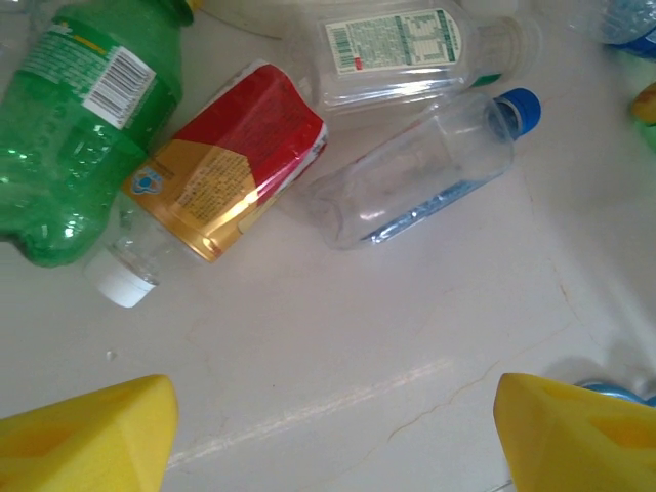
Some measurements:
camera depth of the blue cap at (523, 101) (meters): 0.252
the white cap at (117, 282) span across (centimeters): 1.6
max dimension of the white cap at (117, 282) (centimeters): 2.8
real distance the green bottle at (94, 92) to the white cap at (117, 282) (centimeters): 8.2
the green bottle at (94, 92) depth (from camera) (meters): 0.166
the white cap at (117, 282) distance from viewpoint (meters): 0.182
